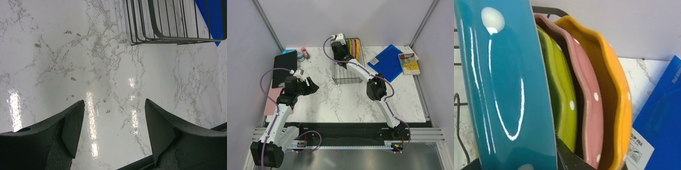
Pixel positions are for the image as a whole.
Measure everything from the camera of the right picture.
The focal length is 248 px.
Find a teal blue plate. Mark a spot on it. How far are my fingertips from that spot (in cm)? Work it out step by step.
Where the fingertips would meet: at (529, 137), depth ≈ 14.9 cm
Teal blue plate: at (502, 77), depth ≈ 7.7 cm
Forward = object depth − fingertip depth = 7.7 − 14.9 = -7.2 cm
Right of the fingertips ≈ -0.7 cm
Down from the fingertips ≈ -2.9 cm
Total distance = √(forward² + right² + down²) = √((-7.2)² + (-0.7)² + (-2.9)²) = 7.8 cm
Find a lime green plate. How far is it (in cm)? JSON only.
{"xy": [559, 87], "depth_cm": 16.6}
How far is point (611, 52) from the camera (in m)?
0.199
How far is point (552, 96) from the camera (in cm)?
16.5
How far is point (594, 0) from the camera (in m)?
0.335
